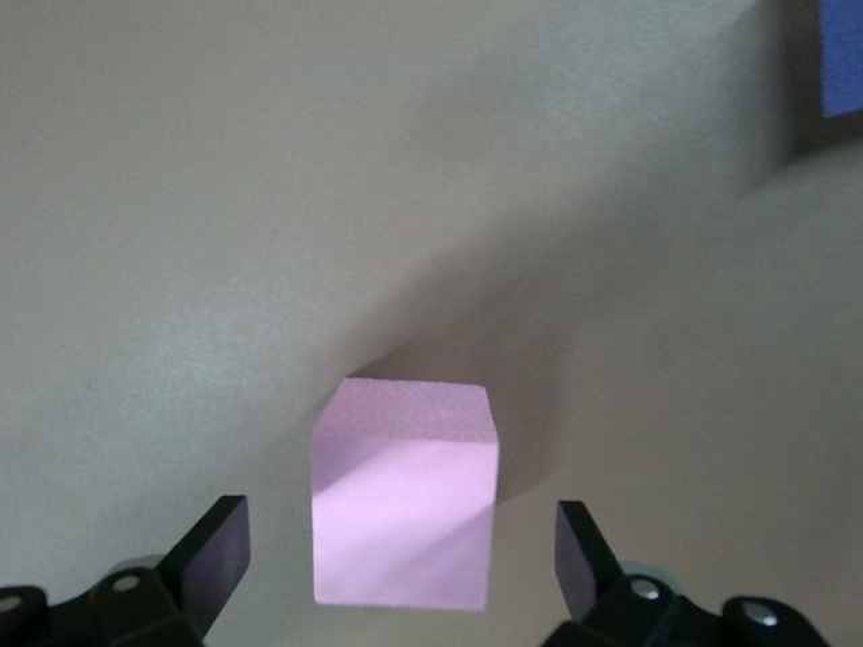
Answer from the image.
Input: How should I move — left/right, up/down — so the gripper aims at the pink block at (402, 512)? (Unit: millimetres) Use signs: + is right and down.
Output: +0, -4
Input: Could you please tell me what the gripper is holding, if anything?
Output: Nothing; its jaws are open.
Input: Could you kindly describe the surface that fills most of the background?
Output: It is a plain, smooth-looking, greyish-beige surface with soft shadows across it.
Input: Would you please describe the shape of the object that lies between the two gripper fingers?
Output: It is a block with flat faces and straight edges, much like a cube.
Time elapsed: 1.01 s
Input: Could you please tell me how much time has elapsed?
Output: 1.01 s
